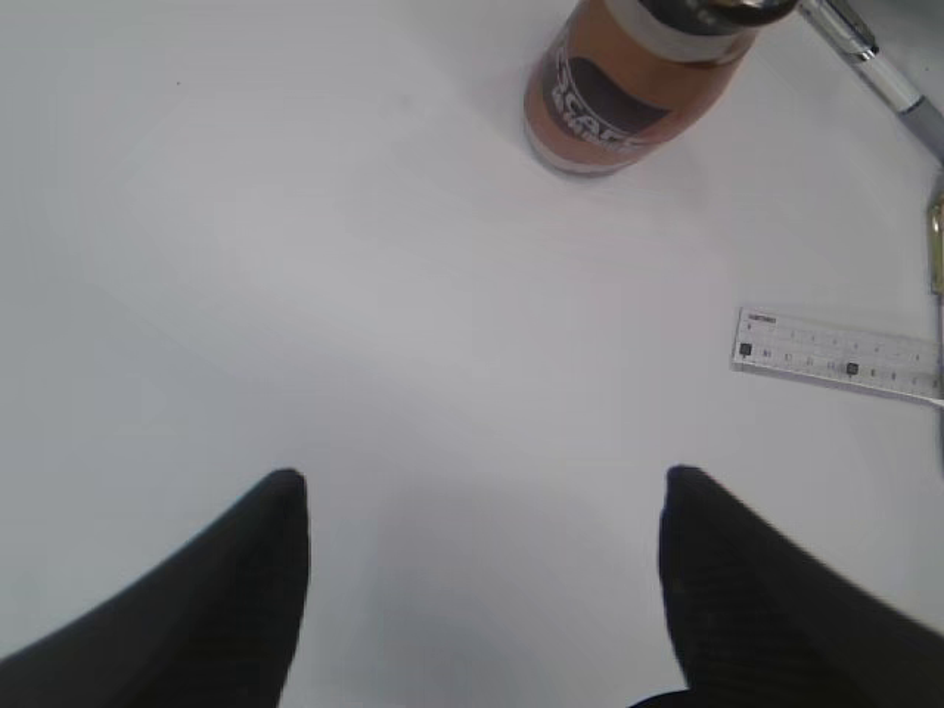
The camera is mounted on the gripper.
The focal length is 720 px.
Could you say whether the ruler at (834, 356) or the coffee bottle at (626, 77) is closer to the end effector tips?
coffee bottle

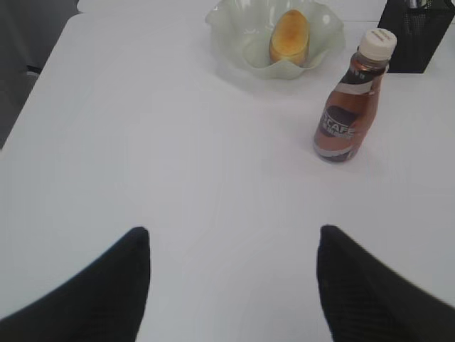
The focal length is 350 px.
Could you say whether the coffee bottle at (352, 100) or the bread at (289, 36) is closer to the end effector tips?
coffee bottle

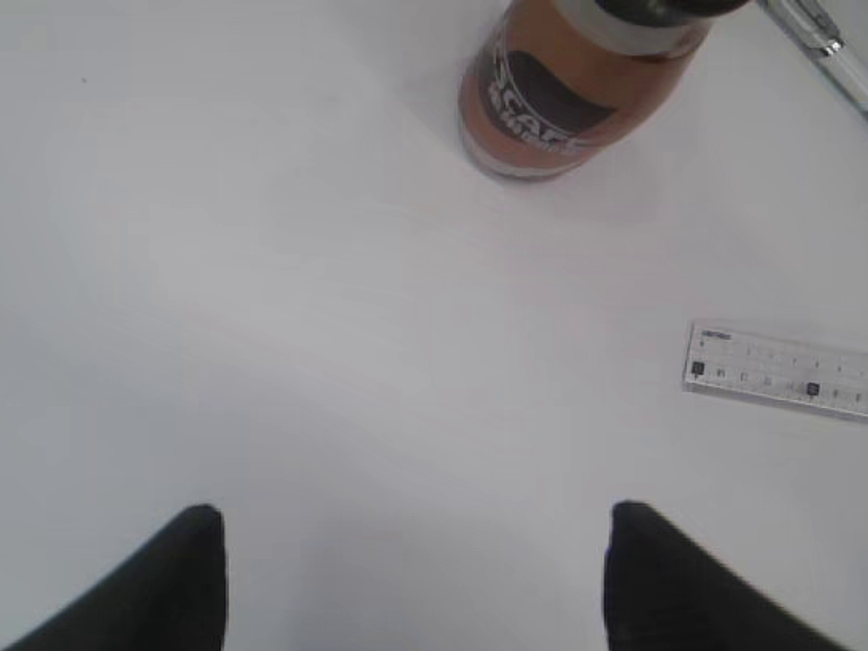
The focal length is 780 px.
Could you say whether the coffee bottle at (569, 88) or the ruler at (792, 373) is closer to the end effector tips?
coffee bottle

